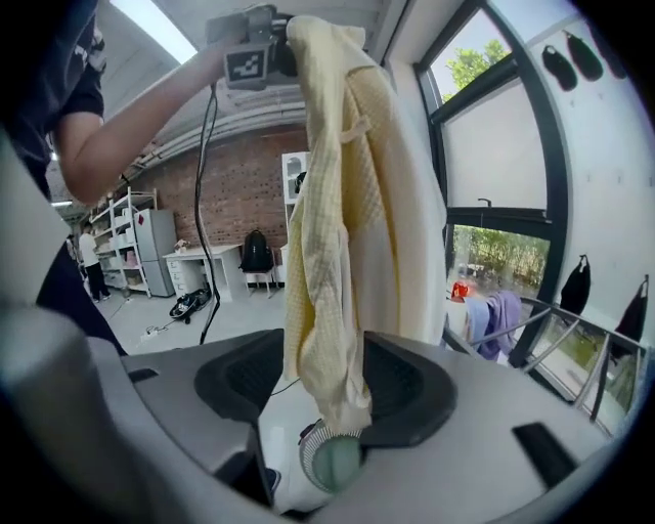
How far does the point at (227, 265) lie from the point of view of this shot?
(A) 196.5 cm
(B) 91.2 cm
(A) 196.5 cm
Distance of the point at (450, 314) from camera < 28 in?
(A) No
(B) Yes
(B) Yes
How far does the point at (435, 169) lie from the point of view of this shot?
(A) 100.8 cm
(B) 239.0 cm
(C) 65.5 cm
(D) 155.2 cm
(A) 100.8 cm
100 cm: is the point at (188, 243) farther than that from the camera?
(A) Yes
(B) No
(A) Yes
